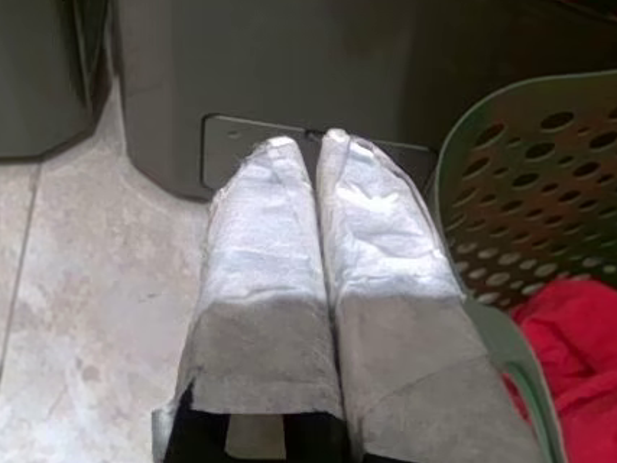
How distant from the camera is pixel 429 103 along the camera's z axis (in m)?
0.587

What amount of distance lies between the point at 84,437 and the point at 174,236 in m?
0.172

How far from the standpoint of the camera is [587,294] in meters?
0.649

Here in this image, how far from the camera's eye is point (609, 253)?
0.673 metres

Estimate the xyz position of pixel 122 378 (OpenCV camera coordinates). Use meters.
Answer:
(-0.141, 0.108, 0.686)

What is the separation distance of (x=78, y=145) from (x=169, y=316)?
0.168 meters

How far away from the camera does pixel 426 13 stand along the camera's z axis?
0.511m

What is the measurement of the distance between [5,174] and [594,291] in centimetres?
46.0

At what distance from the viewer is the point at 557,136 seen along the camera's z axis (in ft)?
1.703

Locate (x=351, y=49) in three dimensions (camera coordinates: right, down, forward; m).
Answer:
(0.023, -0.106, 0.543)

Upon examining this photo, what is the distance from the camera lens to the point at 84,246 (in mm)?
726

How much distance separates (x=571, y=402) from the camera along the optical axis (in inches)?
23.60

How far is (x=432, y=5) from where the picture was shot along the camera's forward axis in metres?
0.503

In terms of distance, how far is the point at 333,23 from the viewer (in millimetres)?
525

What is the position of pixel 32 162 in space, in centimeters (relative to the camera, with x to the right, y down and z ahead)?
(-23.0, -5.7, 74.9)
